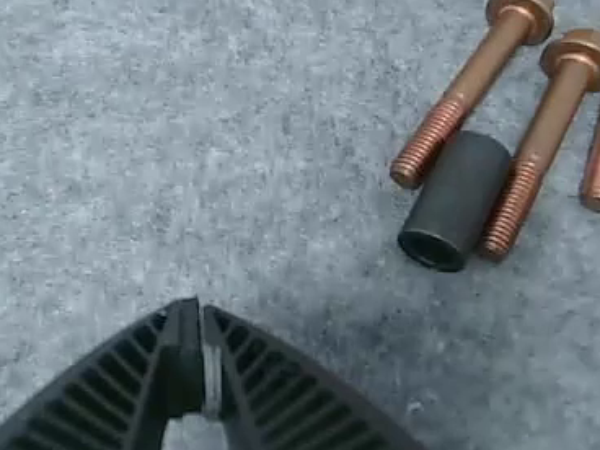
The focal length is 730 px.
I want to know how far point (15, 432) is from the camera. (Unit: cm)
8.9 cm
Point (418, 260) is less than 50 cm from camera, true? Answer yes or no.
yes
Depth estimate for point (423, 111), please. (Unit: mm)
217 mm
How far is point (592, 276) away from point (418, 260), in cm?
4.5 cm
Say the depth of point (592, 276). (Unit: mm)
197 mm
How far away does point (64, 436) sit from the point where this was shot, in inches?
3.5 in
